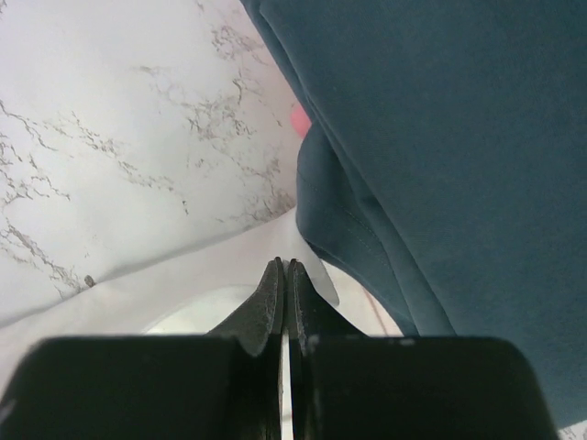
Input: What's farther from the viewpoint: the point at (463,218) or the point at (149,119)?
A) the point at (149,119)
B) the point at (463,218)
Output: A
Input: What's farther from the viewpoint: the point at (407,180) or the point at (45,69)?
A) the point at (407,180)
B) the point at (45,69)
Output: B
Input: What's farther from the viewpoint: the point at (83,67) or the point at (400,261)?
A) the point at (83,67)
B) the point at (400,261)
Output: A
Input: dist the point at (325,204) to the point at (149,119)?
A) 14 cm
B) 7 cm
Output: A
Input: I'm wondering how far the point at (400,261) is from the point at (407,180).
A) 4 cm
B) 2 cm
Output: A
